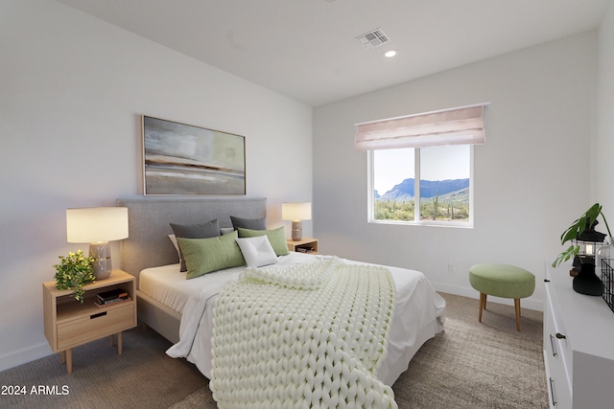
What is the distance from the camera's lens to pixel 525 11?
90.4 inches

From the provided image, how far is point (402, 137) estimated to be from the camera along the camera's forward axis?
3.73 m

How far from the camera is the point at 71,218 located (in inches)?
76.6

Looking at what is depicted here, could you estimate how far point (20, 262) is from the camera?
203 cm

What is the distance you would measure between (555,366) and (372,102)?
3456mm

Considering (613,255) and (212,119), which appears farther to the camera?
(212,119)

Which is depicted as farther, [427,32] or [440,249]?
[440,249]

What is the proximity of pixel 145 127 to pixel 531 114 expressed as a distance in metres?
3.89

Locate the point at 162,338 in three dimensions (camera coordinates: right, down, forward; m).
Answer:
(-1.25, 1.17, 2.41)

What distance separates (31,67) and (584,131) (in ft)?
15.6

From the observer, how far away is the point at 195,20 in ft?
7.81

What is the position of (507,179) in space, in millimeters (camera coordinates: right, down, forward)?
(2217, -275, 3057)

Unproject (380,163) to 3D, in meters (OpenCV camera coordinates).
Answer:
(1.09, -0.62, 4.13)

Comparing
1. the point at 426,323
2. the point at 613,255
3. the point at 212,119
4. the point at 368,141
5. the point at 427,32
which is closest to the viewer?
the point at 613,255

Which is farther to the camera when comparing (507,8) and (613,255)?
(507,8)

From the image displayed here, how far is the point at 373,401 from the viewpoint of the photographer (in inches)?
43.4

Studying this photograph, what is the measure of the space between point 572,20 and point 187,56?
12.0ft

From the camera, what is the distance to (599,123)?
2.51 m

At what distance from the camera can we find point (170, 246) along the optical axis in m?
2.75

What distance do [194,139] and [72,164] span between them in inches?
42.8

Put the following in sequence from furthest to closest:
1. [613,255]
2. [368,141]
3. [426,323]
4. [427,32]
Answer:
[368,141] → [427,32] → [426,323] → [613,255]

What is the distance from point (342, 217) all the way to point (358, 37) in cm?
250

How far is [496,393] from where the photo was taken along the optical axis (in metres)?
1.71
